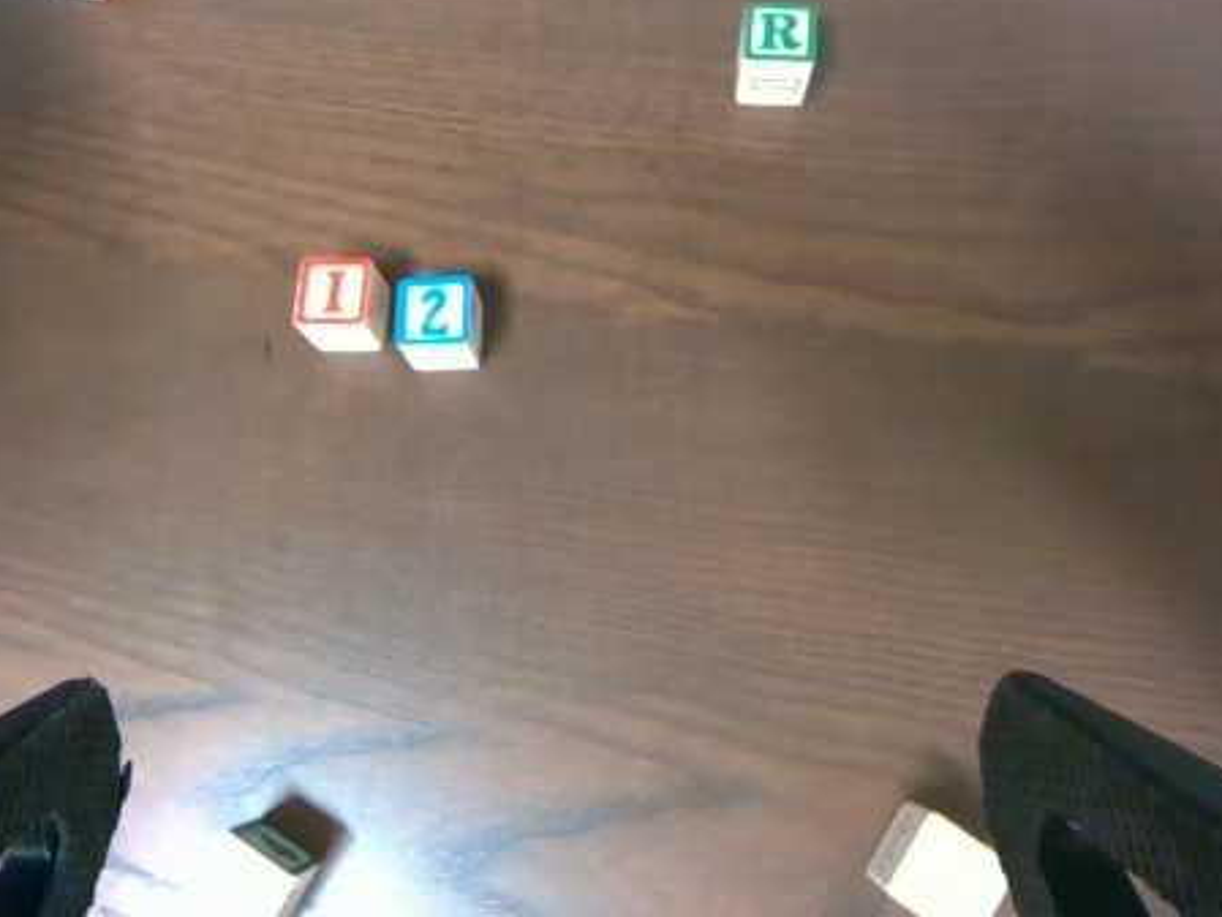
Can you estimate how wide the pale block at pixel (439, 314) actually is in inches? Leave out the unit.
1.4

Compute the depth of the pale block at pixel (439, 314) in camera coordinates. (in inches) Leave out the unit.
13.8

